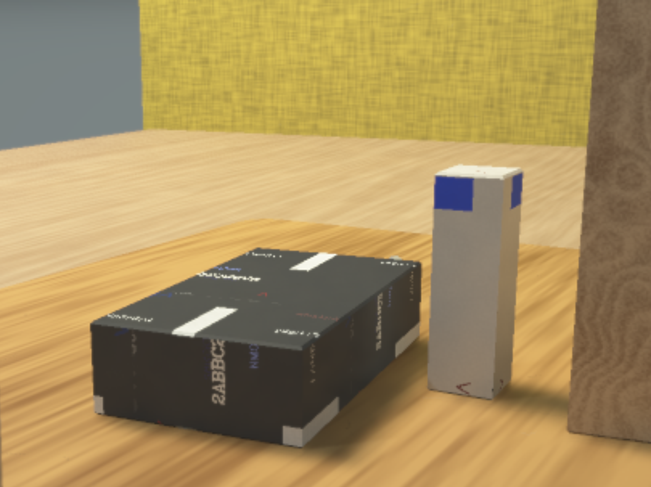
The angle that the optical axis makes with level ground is 11 deg.
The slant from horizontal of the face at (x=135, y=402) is 90 deg.
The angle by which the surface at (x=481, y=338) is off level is 90 deg.
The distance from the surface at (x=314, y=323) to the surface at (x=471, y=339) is 50 millimetres.
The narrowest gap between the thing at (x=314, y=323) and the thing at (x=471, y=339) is 17 millimetres.
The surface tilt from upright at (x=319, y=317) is 90 deg.
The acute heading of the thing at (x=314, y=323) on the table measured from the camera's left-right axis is 69 deg.
